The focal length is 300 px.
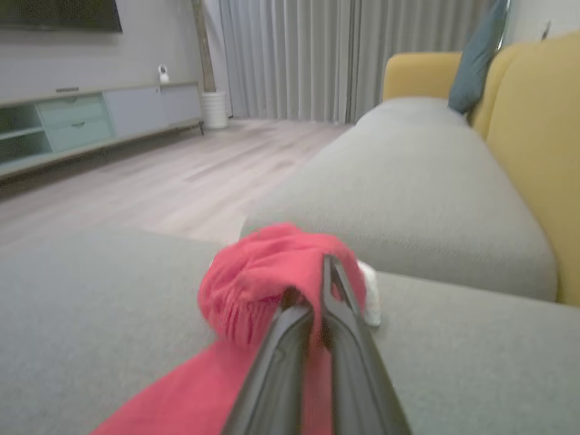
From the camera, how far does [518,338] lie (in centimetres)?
22.9

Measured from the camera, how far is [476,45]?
4.642 ft

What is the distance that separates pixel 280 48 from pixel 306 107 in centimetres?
69.5

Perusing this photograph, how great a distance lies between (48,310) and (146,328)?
12.1 centimetres

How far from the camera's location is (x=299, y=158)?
2.20 metres

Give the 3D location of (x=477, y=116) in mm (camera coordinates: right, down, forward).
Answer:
(897, -487, 1384)

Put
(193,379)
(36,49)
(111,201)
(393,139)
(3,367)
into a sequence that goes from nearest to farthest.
(193,379)
(3,367)
(393,139)
(111,201)
(36,49)

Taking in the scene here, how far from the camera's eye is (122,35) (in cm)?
262.6

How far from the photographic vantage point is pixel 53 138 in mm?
1933

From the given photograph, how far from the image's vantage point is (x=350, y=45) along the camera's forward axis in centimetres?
324.8

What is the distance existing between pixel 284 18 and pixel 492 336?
3.92 meters

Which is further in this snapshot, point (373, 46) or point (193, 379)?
point (373, 46)

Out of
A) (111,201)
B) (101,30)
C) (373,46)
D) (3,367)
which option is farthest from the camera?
(373,46)

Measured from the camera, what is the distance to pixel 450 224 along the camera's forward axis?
0.47 m

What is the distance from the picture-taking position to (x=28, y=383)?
226 mm

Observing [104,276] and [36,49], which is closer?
[104,276]

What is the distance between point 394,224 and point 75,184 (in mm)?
2089

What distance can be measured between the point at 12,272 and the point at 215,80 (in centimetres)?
366.3

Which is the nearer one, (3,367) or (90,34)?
(3,367)

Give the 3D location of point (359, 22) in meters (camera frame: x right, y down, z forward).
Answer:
(0.723, -2.006, 3.152)

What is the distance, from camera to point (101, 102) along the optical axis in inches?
85.94

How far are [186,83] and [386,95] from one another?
1774mm

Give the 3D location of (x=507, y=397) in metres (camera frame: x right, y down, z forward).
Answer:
(0.149, 0.123, 0.179)
